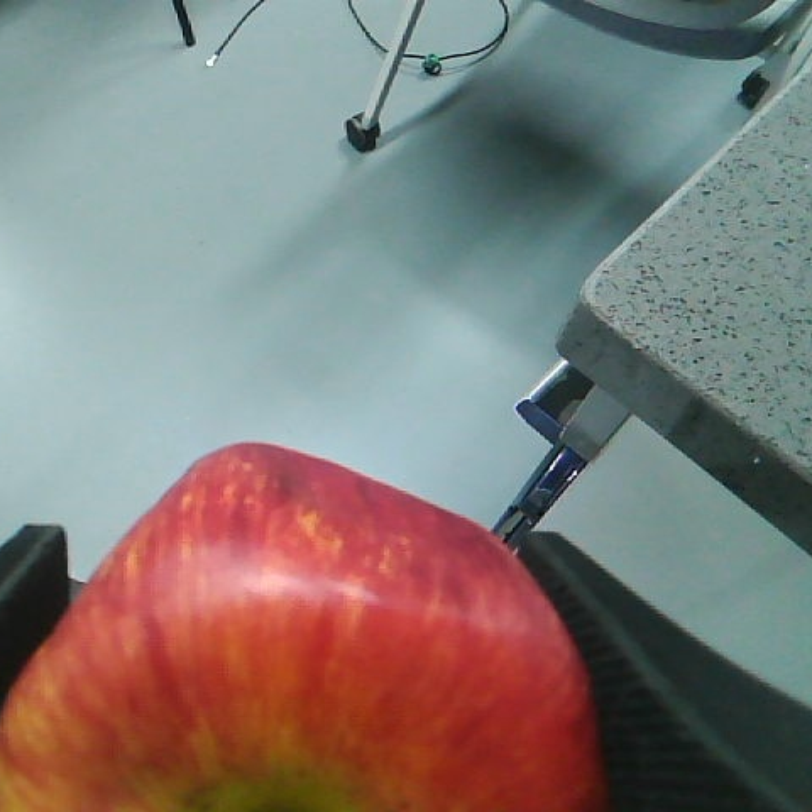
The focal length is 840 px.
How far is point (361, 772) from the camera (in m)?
0.082
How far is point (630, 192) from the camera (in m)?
1.376
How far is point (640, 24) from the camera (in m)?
1.007
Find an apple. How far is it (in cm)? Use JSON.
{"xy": [303, 638], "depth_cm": 8.2}
